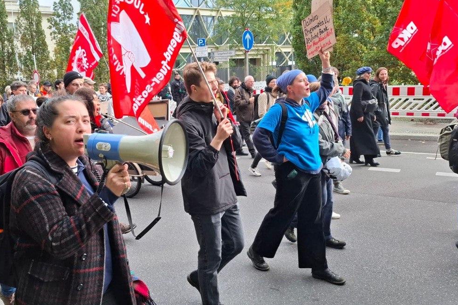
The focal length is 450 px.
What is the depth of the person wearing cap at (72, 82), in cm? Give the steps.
Edges: (72, 70), (72, 94)
Actual size ≈ 26.9 cm
Size in pixels = 94 - 70 = 24 px
Distance from the camera = focal length × actual size / size in pixels = 450 × 26.9 / 24 = 504.4 cm
